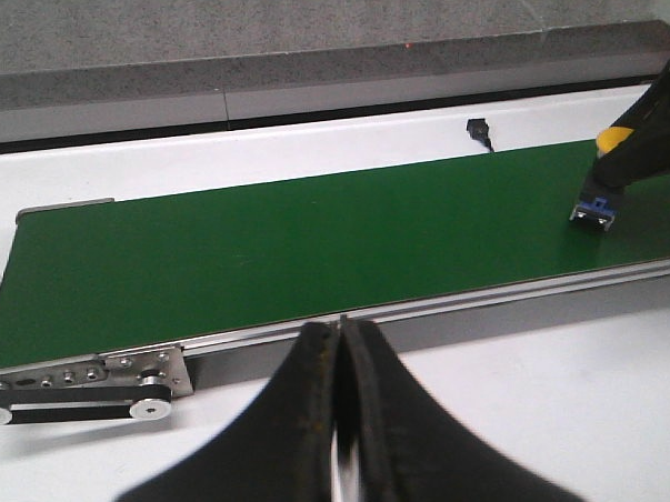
- Need the closer of the spot at (x=322, y=73) and the spot at (x=400, y=301) to the camera.
[A] the spot at (x=322, y=73) [B] the spot at (x=400, y=301)
- B
- Please identify which of the spot at (x=251, y=404) and the spot at (x=120, y=284) is nearest the camera.
[A] the spot at (x=120, y=284) [B] the spot at (x=251, y=404)
- B
- How far into the scene is the spot at (x=518, y=122), counting from the camera?
[A] 17.3 centimeters [B] 65.5 centimeters [C] 33.7 centimeters
- B
- Give me the depth of the spot at (x=575, y=431).
[A] 14.9 centimeters [B] 9.0 centimeters [C] 24.6 centimeters [D] 40.6 centimeters
- D
- Along the viewing direction, how far away is the spot at (x=599, y=390)?
[A] 78.6 centimeters [B] 265.7 centimeters [C] 144.5 centimeters [D] 42.8 centimeters
- D
- Length of the straight line joining the spot at (x=599, y=390) and the spot at (x=251, y=404)?
[A] 41.7 centimeters [B] 68.7 centimeters
- A
- how far away is the spot at (x=120, y=284) from the spot at (x=518, y=122)
[A] 48.9 centimeters [B] 107.4 centimeters
- A
